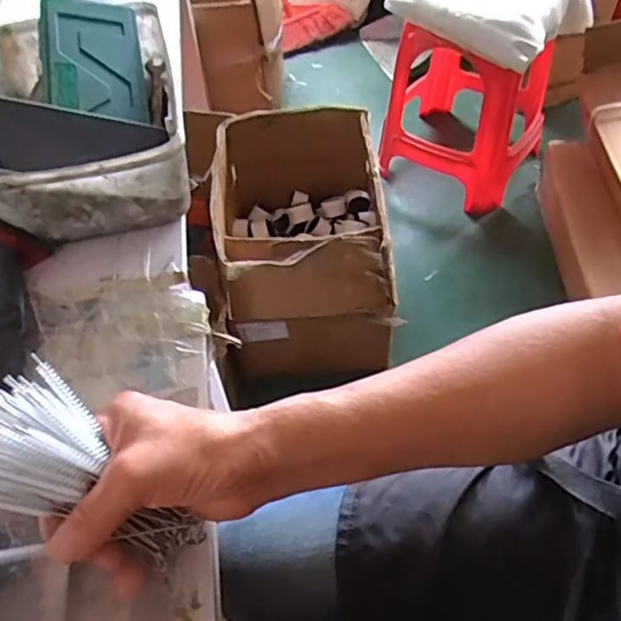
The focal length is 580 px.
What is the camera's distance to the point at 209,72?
160.7cm

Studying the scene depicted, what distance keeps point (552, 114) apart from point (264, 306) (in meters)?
1.287

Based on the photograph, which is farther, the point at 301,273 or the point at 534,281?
the point at 534,281

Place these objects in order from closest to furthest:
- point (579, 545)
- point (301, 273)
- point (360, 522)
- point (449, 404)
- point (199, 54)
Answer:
point (449, 404) < point (579, 545) < point (360, 522) < point (301, 273) < point (199, 54)

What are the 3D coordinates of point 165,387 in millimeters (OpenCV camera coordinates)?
(-107, 57, 431)

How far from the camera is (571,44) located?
1471 millimetres

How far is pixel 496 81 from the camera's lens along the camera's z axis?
4.147 feet

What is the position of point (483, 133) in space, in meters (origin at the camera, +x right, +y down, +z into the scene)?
(0.412, -0.421, 1.391)

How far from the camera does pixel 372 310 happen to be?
111.1 cm

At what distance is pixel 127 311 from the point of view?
472 mm

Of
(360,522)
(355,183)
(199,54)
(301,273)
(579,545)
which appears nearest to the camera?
(579,545)

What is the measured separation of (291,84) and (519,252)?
3.526 feet

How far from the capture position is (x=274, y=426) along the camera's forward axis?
323mm

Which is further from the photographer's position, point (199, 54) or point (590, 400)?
point (199, 54)

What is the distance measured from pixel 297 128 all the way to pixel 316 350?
0.488 meters

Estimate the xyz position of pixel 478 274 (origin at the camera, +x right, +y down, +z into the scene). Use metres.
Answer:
(0.411, -0.088, 1.429)

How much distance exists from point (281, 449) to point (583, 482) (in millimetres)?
267

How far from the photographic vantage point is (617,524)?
42.2 cm

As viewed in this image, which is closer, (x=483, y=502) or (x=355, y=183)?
(x=483, y=502)

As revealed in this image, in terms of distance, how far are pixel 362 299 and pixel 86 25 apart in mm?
670

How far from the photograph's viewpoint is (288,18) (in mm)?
2187

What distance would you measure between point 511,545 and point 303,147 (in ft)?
3.386

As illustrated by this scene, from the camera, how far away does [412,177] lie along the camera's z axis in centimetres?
161.0
